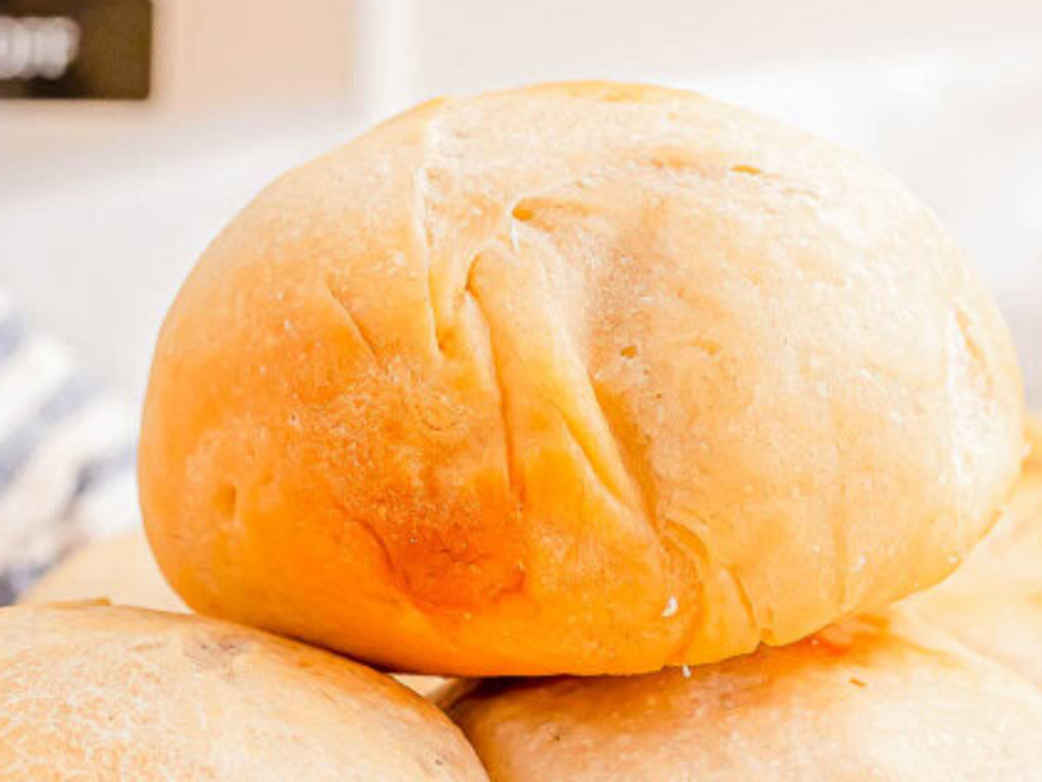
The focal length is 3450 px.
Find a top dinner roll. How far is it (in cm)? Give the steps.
Position in the image: (577, 389)
Opposite edges: (147, 419), (1016, 367)
Size in pixels = √((1016 − 147)² + (419 − 367)²) = 871 px
Real size ≈ 7.2 cm
Distance = focal length × real size / size in pixels = 3450 × 7.2 / 871 = 28.5 cm
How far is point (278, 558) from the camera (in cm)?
29.2
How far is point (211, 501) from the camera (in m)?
0.296
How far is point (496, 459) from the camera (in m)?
0.281
